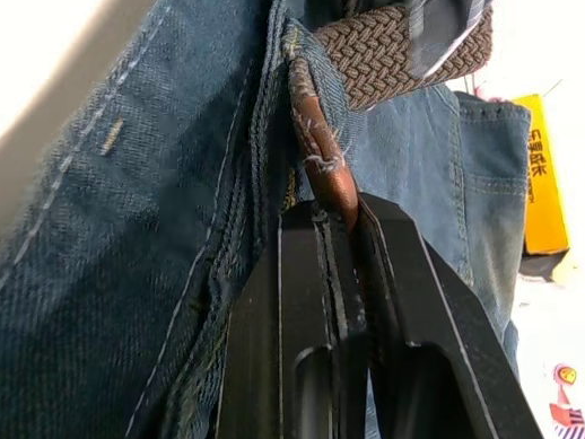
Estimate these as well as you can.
For this image, determine the depth of pixel (211, 262). That's 9.6 cm.
How far does pixel (168, 106) lie from the point of view of this shot? Depth: 9.5 cm.
What's the distance from my viewpoint to pixel (369, 71)? About 13.3 cm.
Can you tell if pixel (12, 430) is more than 15 cm away from the camera? Return a boolean. false
Depth to pixel (88, 160), please. Around 8.1 cm.
Tell me if pixel (204, 333) is beyond 4 cm from the camera. Return a boolean. true
Now find how far pixel (88, 160) is from pixel (168, 106). It comes to 2.3 cm.
Checking: how far is pixel (12, 430) from pixel (42, 252)? Around 2.6 cm.
